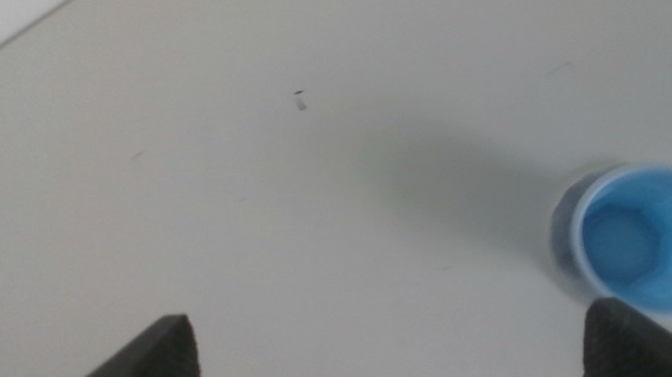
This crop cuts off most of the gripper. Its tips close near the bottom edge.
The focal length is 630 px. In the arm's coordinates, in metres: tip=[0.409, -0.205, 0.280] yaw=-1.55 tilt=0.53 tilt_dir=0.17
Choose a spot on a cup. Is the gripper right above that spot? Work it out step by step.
Cup: pixel (658, 239)
Where the gripper would land: (429, 315)
Offset right in the picture ≈ 0.130 m
Offset up in the picture ≈ 0.038 m
Picture right, in the arm's axes = (cos(yaw), sin(yaw)) = (cos(-1.55), sin(-1.55)) = (0.021, -1.000)
Picture up, in the arm's axes = (-sin(yaw), cos(yaw)) = (1.000, 0.021)
Move = offset right · picture right + offset up · picture up = 0.130 · (0.021, -1.000) + 0.038 · (1.000, 0.021) = (0.041, -0.129) m
Target = tip + move = (0.409, -0.205) + (0.041, -0.129) = (0.450, -0.334) m
Length of the move = √(0.041² + (-0.129)²) = 0.135 m
Lined up (within 0.02 m)? 0.135 ≥ 0.02, so no
